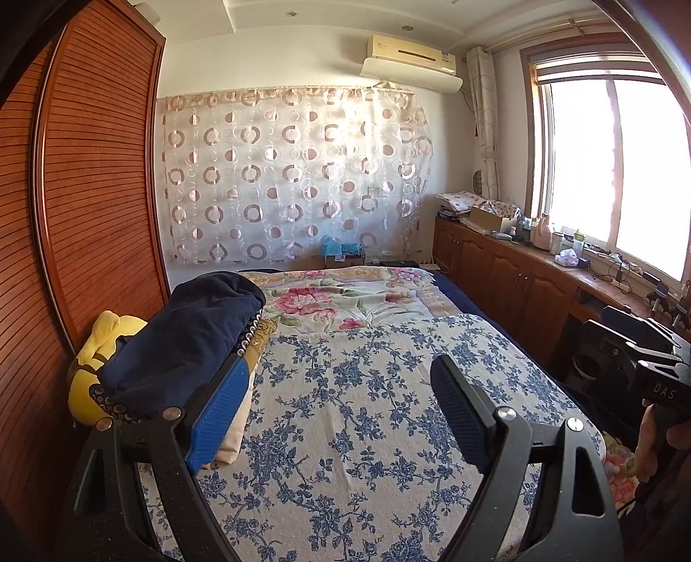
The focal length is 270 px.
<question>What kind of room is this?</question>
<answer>It is a bedroom.</answer>
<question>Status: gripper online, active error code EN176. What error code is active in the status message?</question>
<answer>EN176</answer>
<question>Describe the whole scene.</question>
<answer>A large bed with floral covers fills the middle of the room, with a dark blue folded cloth and a yellow plush item on its left side. A reddish-brown slatted wardrobe stands on the left, and a long wooden cabinet covered with assorted items runs beneath a bright window on the right. A curtain with a circle pattern hangs on the back wall, and black gripper jaws are in the foreground.</answer>
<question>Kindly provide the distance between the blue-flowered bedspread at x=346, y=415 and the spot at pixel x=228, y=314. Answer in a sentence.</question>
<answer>In the real scene, the blue-flowered bedspread at x=346, y=415 and the spot at pixel x=228, y=314 are separated by 0.7 ft, point to point.</answer>
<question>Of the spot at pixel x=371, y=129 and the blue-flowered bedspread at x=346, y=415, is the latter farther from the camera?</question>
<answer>No</answer>
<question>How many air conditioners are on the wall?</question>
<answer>One</answer>
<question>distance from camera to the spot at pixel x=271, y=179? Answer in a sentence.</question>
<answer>The z-distance from the camera to the spot at pixel x=271, y=179 is 6.1 ft.</answer>
